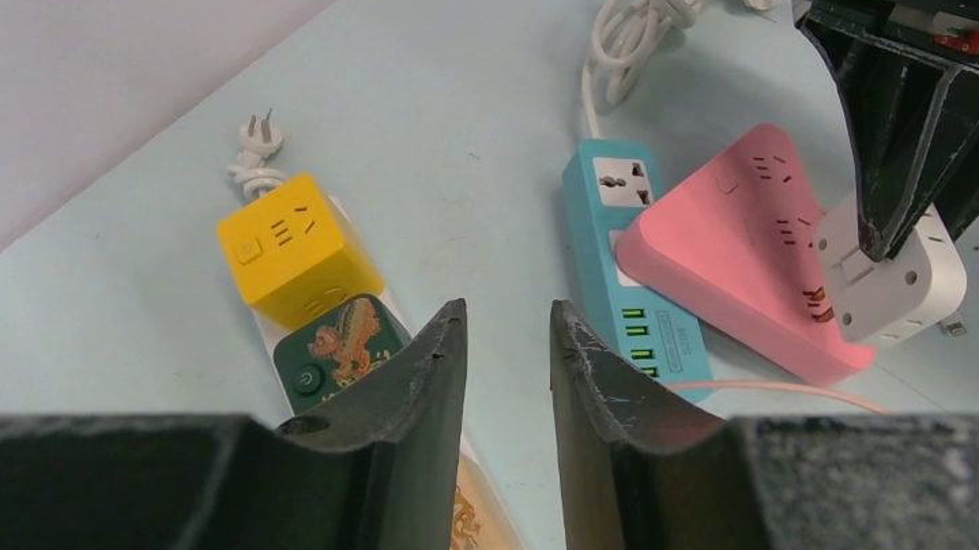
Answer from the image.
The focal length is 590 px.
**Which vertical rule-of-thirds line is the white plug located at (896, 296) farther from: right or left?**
left

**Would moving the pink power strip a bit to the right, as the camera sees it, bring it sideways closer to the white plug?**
yes

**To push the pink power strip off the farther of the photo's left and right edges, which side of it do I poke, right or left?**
right

